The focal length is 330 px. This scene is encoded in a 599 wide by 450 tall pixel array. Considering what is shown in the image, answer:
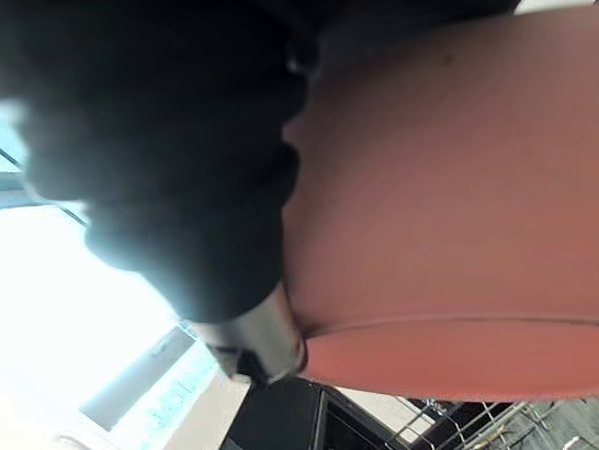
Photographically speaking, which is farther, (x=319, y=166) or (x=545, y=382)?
(x=545, y=382)

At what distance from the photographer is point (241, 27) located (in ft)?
0.18

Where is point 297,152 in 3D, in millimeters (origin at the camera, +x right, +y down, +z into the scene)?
(0, -17, 78)

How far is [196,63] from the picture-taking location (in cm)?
5.4

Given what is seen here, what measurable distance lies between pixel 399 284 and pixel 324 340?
107 millimetres

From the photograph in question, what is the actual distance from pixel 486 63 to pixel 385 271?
0.05m

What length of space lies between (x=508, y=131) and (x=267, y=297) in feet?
0.21

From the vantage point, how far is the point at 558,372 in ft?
0.58

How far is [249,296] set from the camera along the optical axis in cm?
7.9

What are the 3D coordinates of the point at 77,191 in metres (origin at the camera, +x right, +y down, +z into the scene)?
(-0.041, -0.006, 0.059)

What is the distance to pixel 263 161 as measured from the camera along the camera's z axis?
0.07 metres

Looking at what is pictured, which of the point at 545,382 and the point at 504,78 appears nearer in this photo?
the point at 504,78

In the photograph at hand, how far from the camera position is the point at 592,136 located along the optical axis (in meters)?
0.07

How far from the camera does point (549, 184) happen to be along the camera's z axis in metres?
0.07

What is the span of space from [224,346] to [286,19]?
0.246ft

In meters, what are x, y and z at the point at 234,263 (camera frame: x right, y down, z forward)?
(-0.015, 0.009, 0.073)

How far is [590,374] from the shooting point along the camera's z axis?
165 millimetres

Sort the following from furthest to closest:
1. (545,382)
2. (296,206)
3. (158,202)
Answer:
1. (545,382)
2. (296,206)
3. (158,202)

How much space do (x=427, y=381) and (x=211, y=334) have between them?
6.20 inches

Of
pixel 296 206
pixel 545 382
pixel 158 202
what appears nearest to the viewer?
pixel 158 202

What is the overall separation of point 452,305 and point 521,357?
0.14 metres

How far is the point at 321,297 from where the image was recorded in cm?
8.7

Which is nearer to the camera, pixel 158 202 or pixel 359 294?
pixel 158 202
